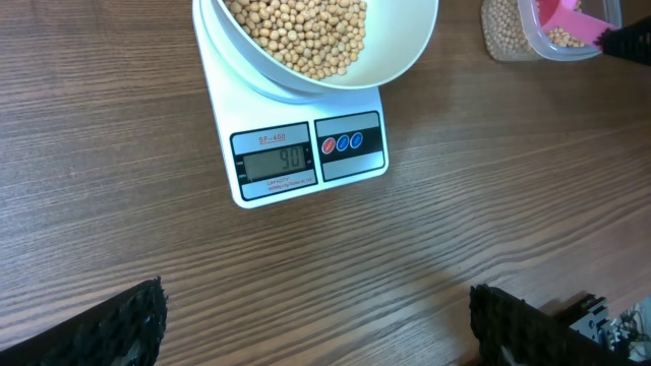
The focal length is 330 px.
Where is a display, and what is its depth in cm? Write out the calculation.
Position in the image: (279, 162)
Edge pixels: (245, 169), (304, 156)
Apparent size = √((304 - 245)² + (169 - 156)²) = 60 px
Real size ≈ 5.1 cm
Distance from the camera = focal length · real size / apparent size = 330 · 5.1 / 60 = 28.0 cm
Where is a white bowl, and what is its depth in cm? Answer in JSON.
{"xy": [401, 19], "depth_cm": 26.0}
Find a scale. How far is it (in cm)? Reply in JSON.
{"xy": [303, 138], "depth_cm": 28.2}
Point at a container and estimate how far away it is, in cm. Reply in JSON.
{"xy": [519, 42], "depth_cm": 35.5}
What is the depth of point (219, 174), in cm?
27.3
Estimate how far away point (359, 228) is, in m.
0.326
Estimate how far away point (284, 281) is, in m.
0.294
